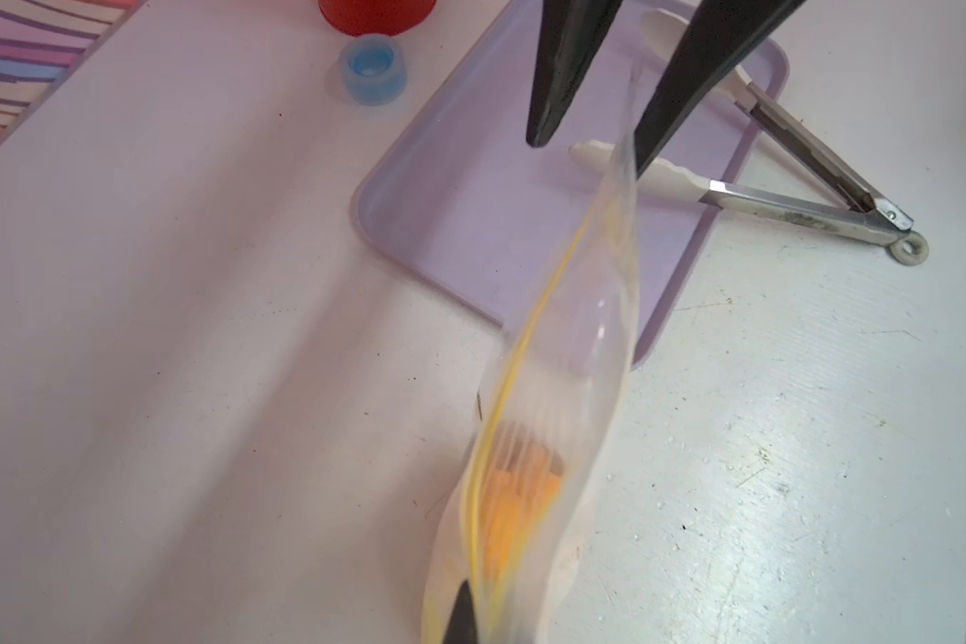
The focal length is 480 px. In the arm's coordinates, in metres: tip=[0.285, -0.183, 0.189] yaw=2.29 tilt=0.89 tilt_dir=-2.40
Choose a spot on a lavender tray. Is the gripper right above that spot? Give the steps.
Lavender tray: at (468, 207)
Where the gripper would land: (489, 581)
Error right in the picture ~ -0.013 m
Error up in the picture ~ 0.227 m
Picture right, in the arm's axes = (cos(yaw), sin(yaw)) = (cos(2.29), sin(2.29)) = (-0.659, 0.752)
Picture up, in the arm's axes = (-sin(yaw), cos(yaw)) = (-0.752, -0.659)
Move = error right * picture right + error up * picture up = -0.013 * (-0.659, 0.752) + 0.227 * (-0.752, -0.659) = (-0.162, -0.159) m
Target = tip + move = (0.285, -0.183) + (-0.162, -0.159) = (0.123, -0.342) m
Length of the move = sqrt((-0.162)**2 + (-0.159)**2) = 0.227 m
Lined up (within 0.02 m)? 0.227 >= 0.02, so no
